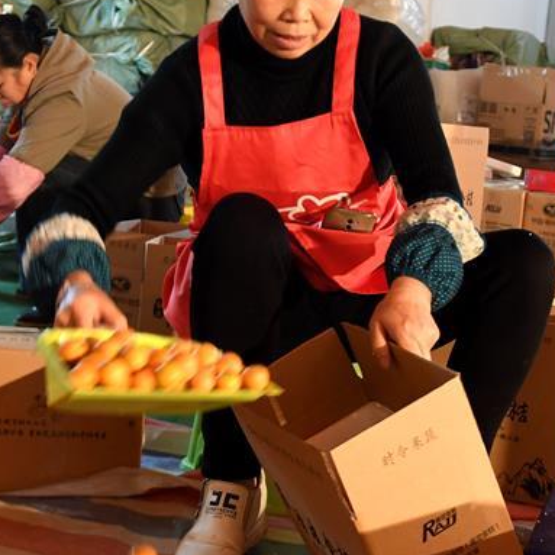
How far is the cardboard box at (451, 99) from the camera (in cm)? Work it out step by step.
Endpoints: (454, 69), (454, 123)
Actual size ≈ 17.2 cm
Size in pixels = 123 − 69 = 54 px
Focal length ≈ 1180 px
Depth = focal length × actual size ÷ size in pixels = 1180 × 17.2 ÷ 54 = 375.9 cm
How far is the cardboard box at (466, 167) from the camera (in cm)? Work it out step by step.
Endpoints: (480, 126), (478, 226)
Actual size ≈ 25.0 cm
Size in pixels = √((480 − 478)² + (226 − 126)²) = 100 px
Depth = focal length × actual size ÷ size in pixels = 1180 × 25.0 ÷ 100 = 295.0 cm
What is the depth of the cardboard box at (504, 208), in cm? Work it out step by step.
Endpoints: (504, 180), (504, 229)
Actual size ≈ 13.1 cm
Size in pixels = 229 − 180 = 49 px
Depth = focal length × actual size ÷ size in pixels = 1180 × 13.1 ÷ 49 = 315.5 cm
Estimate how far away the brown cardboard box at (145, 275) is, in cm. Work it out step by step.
Endpoints: (146, 220), (146, 331)
Actual size ≈ 28.0 cm
Size in pixels = 331 − 220 = 111 px
Depth = focal length × actual size ÷ size in pixels = 1180 × 28.0 ÷ 111 = 297.7 cm
